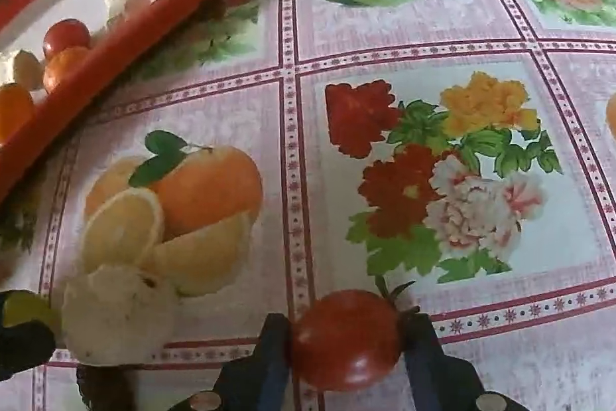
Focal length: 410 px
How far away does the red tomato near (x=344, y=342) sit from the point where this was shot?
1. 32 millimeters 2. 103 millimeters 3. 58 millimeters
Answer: 2
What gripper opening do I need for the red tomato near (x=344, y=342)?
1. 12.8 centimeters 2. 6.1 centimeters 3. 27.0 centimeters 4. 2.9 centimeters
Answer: 4
